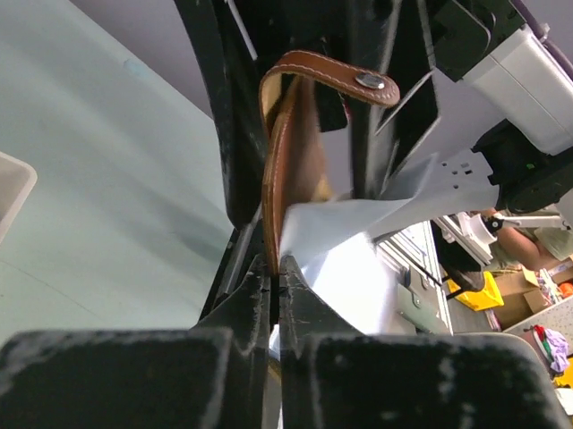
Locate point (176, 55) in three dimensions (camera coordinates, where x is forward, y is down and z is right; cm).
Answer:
(68.9, -28.6, -19.8)

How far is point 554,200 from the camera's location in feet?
1.37

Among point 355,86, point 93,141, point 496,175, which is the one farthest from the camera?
point 93,141

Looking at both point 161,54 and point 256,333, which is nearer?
point 256,333

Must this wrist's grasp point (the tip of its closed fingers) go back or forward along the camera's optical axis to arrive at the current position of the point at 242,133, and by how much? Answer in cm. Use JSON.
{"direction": "forward", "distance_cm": 2.7}

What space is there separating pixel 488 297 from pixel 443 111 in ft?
10.06

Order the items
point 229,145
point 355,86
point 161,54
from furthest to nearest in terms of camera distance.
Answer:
1. point 161,54
2. point 229,145
3. point 355,86

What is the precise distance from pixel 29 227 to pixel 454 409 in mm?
440

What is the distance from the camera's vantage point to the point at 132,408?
0.098 ft

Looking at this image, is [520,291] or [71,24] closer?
[71,24]

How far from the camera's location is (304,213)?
0.446 feet

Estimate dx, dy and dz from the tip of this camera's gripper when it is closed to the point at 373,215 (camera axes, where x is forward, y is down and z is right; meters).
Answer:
(0.002, -0.019, 0.038)

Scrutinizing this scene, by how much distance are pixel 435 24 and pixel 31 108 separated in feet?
1.48

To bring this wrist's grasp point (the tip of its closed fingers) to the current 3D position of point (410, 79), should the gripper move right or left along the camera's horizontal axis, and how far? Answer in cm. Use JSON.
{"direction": "right", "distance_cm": 5.9}

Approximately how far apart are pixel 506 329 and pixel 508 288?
0.40 m

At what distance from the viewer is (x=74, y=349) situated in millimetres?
33

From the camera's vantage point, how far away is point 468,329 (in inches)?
122.61

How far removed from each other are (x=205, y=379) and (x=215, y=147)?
25.83 inches

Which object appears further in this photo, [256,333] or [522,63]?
[522,63]

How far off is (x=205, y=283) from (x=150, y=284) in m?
0.08

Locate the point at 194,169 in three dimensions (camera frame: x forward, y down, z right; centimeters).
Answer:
(59.9, -7.0, -14.3)

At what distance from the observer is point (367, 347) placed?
0.109 ft

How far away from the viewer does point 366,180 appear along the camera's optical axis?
5.64 inches

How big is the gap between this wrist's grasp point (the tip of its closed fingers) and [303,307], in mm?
57

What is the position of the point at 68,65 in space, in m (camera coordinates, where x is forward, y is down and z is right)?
(0.531, -0.208, -0.305)

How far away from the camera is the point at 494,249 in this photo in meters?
1.44

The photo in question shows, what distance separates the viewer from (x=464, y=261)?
4.876 ft
